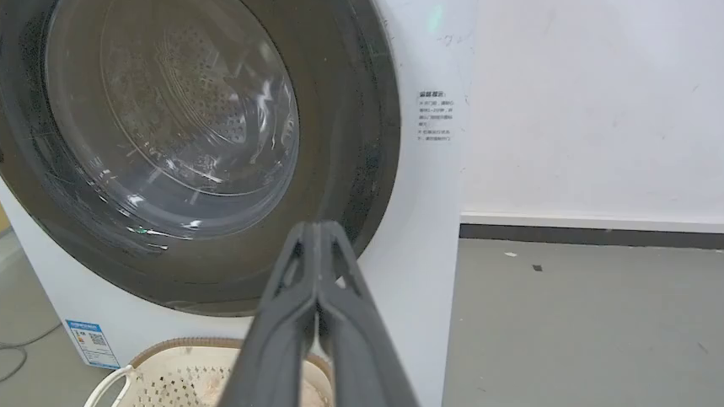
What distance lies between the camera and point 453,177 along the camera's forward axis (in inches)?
16.10

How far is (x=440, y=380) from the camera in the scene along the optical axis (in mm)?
554

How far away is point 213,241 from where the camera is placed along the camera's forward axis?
48.5 centimetres

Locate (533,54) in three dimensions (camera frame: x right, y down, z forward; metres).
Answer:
(0.320, -0.280, 0.820)

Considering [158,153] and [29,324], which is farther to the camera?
[29,324]

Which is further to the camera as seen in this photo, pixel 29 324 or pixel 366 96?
pixel 29 324

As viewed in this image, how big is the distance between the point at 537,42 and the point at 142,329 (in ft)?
2.79

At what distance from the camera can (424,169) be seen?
0.41m

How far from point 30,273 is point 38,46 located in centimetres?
84.7

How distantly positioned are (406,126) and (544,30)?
0.56m

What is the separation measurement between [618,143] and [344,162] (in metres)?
0.73

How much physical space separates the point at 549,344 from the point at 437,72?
0.59m

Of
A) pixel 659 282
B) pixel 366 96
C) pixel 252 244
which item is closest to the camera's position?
pixel 366 96

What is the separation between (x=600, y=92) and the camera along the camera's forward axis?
0.84m

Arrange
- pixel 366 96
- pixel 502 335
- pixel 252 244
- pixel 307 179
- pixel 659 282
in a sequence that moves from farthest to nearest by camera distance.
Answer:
pixel 659 282
pixel 502 335
pixel 252 244
pixel 307 179
pixel 366 96

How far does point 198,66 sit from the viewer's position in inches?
17.30

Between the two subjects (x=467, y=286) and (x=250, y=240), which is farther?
(x=467, y=286)

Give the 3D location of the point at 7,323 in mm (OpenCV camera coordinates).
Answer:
(-790, 268, 807)

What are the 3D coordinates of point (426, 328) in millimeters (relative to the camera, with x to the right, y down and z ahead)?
(77, 152, 510)

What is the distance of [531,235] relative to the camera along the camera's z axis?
3.303 ft

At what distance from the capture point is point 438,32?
0.35 metres

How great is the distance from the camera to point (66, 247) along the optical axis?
483 millimetres

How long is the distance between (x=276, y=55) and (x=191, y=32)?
0.09 meters
